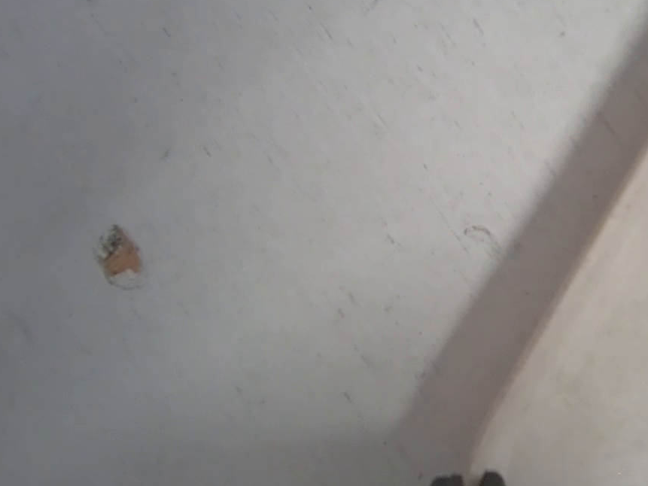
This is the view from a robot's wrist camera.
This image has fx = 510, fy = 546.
Q1. The spot at [26, 429] — depth?
A1. 13.2 cm

Q2. The spot at [19, 102] — depth?
A2. 12.3 cm

Q3. The spot at [211, 116] — depth?
A3. 11.4 cm

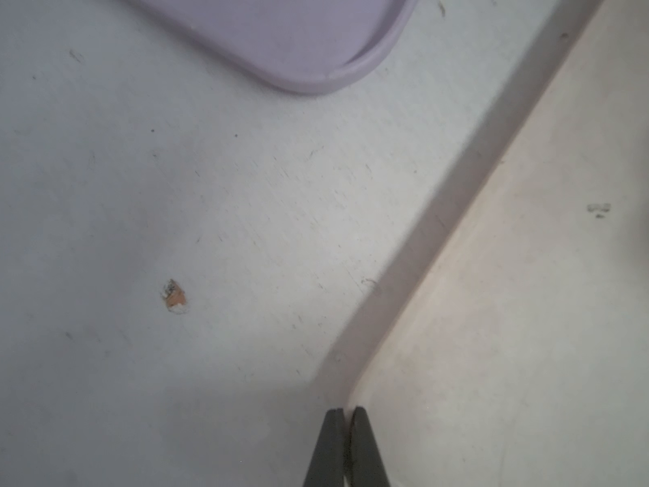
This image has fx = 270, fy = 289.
Q4. The spot at [530, 194] — depth?
A4. 10.0 cm

Q5. The spot at [510, 123] — depth?
A5. 10.0 cm

Q6. The spot at [595, 56] — depth?
A6. 9.9 cm

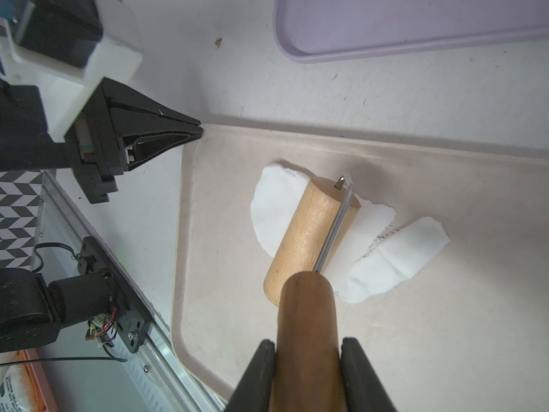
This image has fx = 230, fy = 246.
Q7. The spot at [328, 112] — depth?
A7. 18.9 cm

Q8. The spot at [252, 39] — depth?
A8. 22.5 cm

Q9. The spot at [52, 366] — depth?
A9. 51.3 cm

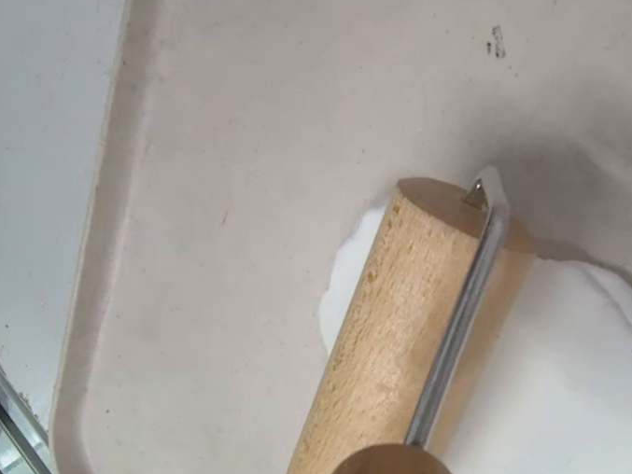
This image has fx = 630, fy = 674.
Q10. The spot at [339, 246] — depth?
A10. 21.2 cm

Q11. The spot at [567, 212] — depth?
A11. 17.7 cm

Q12. The spot at [217, 92] — depth?
A12. 23.1 cm

